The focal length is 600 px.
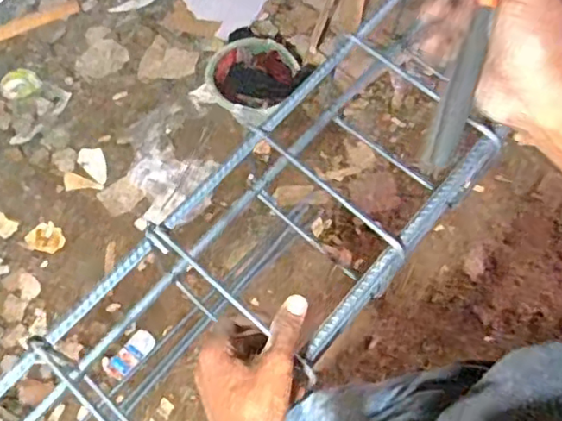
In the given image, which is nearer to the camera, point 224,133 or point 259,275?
point 259,275

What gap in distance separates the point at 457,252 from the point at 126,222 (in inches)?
35.30

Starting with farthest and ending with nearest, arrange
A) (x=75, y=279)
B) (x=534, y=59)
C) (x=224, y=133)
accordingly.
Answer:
(x=224, y=133) > (x=75, y=279) > (x=534, y=59)

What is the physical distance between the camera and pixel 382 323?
1.477m

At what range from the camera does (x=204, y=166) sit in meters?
1.721

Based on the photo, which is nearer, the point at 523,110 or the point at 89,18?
the point at 523,110

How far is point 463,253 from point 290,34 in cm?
88.7

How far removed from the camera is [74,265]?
1595 mm

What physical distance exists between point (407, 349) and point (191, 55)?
3.696 ft

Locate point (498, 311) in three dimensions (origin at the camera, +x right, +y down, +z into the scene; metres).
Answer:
(0.536, 0.251, 1.504)

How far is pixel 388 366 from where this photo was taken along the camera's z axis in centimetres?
143.4

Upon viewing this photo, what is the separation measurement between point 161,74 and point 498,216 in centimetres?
109.6

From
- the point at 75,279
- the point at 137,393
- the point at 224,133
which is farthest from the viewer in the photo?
the point at 224,133

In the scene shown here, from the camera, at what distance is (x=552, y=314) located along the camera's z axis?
149.5cm

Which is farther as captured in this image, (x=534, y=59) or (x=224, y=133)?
(x=224, y=133)

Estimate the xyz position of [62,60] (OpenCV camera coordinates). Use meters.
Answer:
(-0.711, -0.488, 1.903)

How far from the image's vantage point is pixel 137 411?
141.1 centimetres

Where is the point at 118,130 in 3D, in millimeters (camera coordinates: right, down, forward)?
(-498, -245, 1802)

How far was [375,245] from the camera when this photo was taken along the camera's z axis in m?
1.571

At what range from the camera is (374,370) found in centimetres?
142.3

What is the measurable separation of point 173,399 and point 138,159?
0.693m

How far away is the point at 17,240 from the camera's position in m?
1.615

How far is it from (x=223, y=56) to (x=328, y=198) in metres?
0.487
